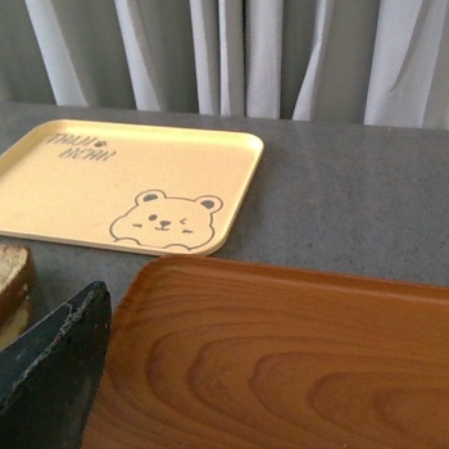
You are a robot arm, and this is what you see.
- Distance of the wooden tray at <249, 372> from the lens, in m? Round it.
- 0.36 meters
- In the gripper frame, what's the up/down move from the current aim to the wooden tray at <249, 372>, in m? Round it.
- 0.23 meters down
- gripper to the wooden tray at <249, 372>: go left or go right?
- Left
